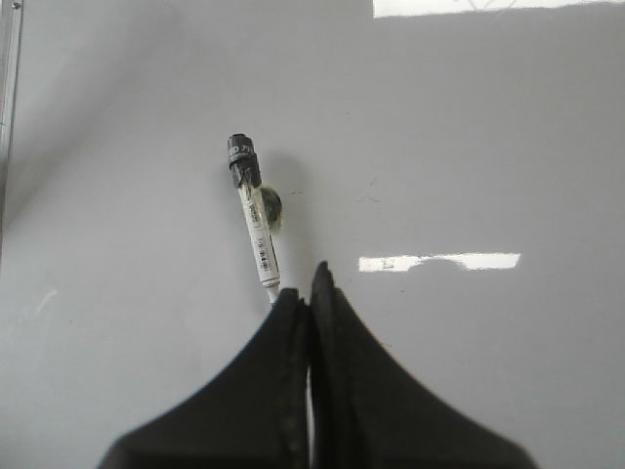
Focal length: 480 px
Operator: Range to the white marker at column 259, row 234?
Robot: 0.348 m.
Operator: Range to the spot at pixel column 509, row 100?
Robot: 0.385 m.
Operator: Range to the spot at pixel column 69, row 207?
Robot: 0.380 m.
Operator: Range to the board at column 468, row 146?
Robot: 0.379 m.
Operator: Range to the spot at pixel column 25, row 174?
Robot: 0.386 m.
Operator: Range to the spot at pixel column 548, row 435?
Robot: 0.336 m.
